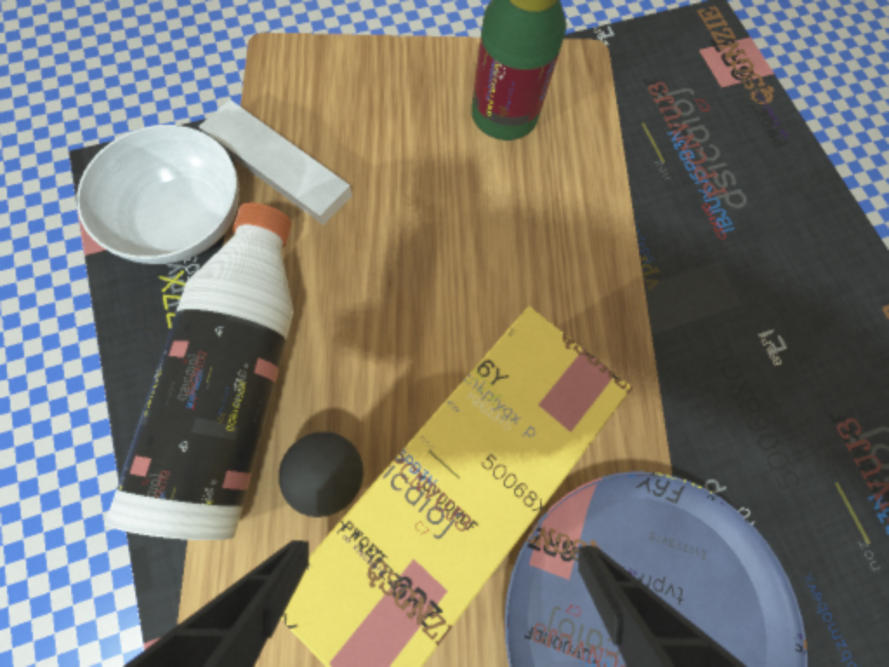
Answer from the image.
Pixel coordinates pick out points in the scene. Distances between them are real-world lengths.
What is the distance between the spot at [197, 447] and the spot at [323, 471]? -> 2 inches
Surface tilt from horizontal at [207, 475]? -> 39 degrees
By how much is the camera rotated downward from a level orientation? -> 72 degrees
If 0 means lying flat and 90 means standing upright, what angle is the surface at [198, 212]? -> 0 degrees
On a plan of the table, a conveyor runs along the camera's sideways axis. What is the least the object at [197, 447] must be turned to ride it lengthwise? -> 81 degrees
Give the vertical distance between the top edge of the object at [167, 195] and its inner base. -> 1 inch
